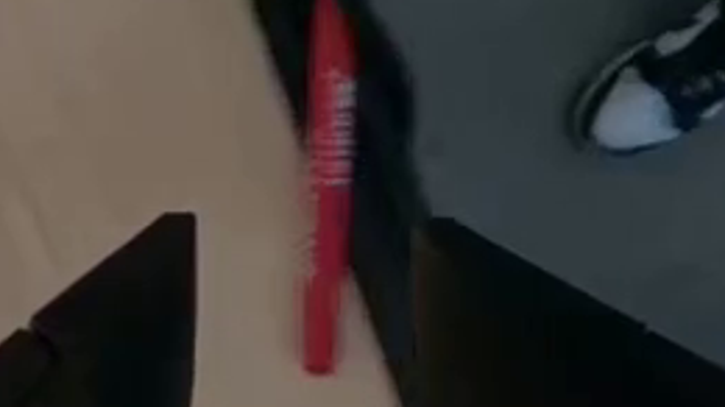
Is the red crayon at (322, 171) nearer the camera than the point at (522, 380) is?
No.
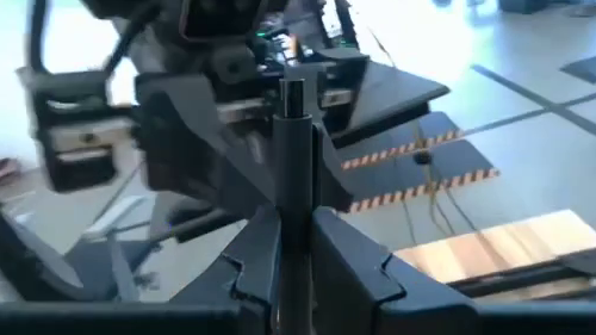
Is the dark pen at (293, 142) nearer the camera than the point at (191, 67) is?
Yes.
